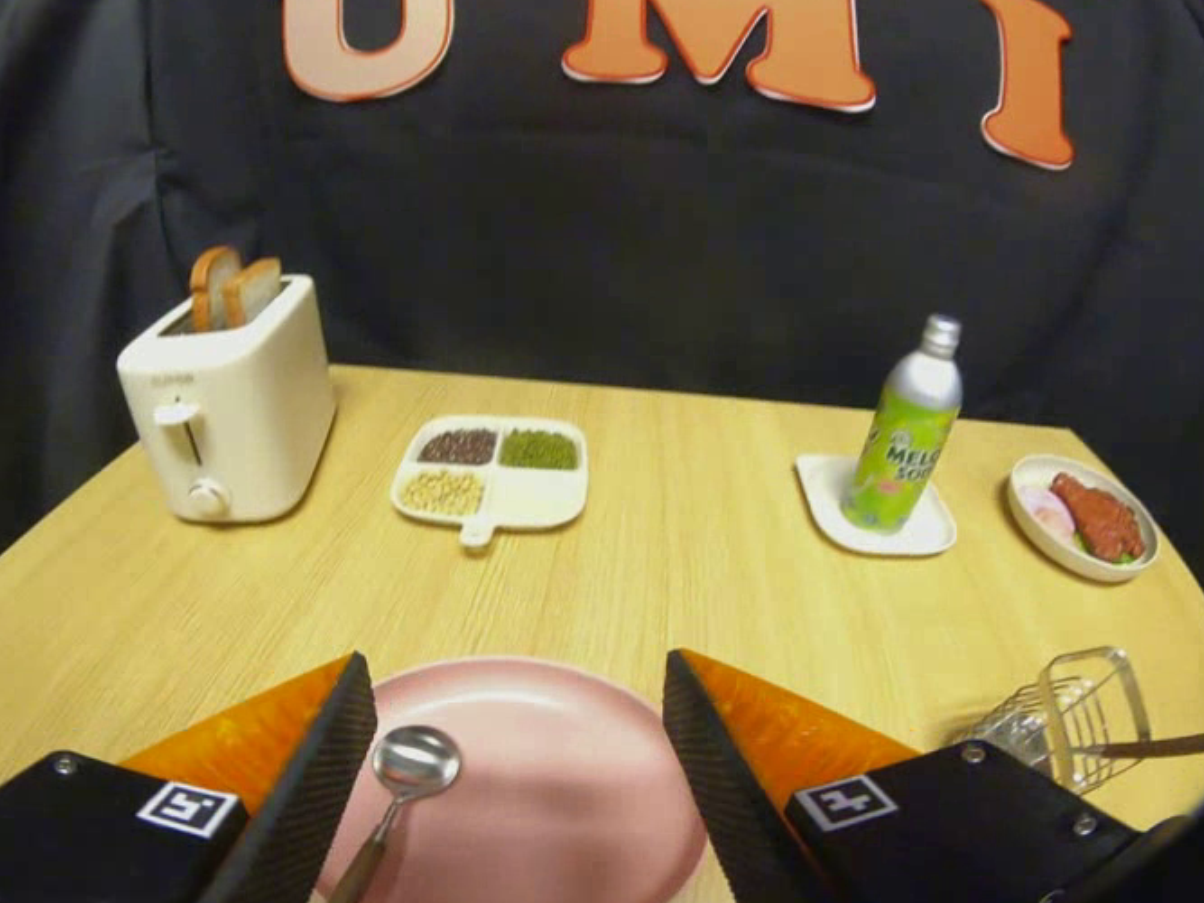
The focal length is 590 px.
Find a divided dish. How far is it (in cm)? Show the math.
Location: (493, 475)
Endpoints: (392, 482), (589, 482)
Size in pixels = 589 − 392 = 197 px
Real size ≈ 16.7 cm
Depth = focal length × real size / size in pixels = 590 × 16.7 / 197 = 50.0 cm
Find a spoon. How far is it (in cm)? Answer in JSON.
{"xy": [383, 833], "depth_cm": 21.4}
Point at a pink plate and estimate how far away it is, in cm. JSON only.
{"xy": [551, 833], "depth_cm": 22.1}
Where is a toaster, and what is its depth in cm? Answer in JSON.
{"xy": [230, 409], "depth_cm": 38.4}
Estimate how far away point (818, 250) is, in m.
0.608
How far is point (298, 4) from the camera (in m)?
0.556
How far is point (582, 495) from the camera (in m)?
0.474
